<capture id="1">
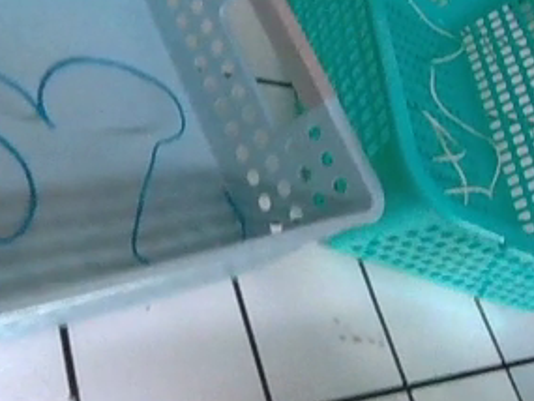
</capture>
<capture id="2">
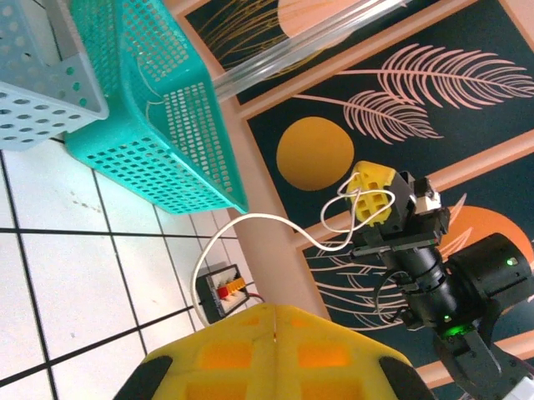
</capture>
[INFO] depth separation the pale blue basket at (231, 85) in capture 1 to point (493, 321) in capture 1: 11.4 centimeters
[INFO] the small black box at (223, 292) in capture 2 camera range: 48.4 centimeters
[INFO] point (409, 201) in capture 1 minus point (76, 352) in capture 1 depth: 5.0 centimeters
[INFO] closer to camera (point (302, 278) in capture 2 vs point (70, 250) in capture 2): point (70, 250) in capture 2
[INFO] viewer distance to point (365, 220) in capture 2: 34.1 centimeters
